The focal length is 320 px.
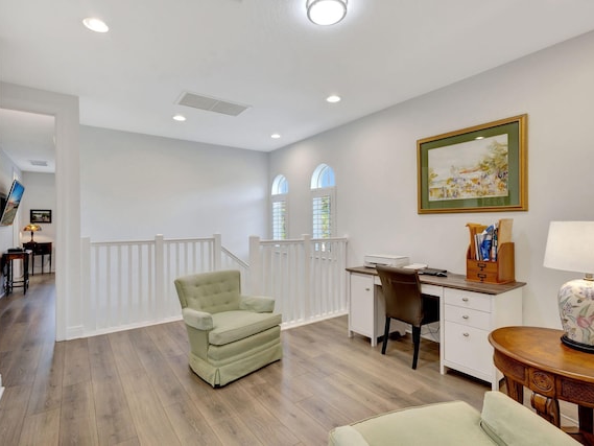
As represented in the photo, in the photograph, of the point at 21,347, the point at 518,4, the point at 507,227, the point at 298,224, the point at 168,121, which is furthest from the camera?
the point at 298,224

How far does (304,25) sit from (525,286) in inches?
109

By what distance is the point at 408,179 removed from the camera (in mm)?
3711

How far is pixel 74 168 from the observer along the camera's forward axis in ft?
11.5

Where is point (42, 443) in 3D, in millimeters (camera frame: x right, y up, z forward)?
(-1516, -1312, 1896)

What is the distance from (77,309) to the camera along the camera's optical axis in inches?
140

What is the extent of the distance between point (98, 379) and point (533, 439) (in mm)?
2977

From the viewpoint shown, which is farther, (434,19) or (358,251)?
(358,251)

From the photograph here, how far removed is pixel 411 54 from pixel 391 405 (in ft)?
9.06

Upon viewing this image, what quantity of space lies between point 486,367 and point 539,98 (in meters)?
2.23

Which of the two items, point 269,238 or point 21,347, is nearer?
point 21,347

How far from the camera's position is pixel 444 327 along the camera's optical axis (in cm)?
275

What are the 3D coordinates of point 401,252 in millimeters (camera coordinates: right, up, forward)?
(1245, -348, 3803)

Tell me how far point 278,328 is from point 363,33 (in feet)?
8.48

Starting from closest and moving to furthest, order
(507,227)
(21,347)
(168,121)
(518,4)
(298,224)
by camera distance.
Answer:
1. (518,4)
2. (507,227)
3. (21,347)
4. (168,121)
5. (298,224)

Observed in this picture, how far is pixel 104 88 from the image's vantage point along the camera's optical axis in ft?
10.9

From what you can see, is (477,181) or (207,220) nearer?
(477,181)

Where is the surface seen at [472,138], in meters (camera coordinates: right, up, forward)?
(1.70, 0.82, 3.10)

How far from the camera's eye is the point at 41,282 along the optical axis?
23.3ft

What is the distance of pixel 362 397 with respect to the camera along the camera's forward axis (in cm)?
240

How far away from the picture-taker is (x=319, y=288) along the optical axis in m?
4.33

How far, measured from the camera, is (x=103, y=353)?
125 inches

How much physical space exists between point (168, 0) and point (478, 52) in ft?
7.92
